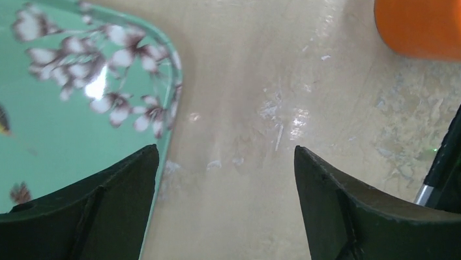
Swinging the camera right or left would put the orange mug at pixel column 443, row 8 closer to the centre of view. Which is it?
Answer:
right
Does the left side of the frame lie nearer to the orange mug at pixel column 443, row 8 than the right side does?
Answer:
no
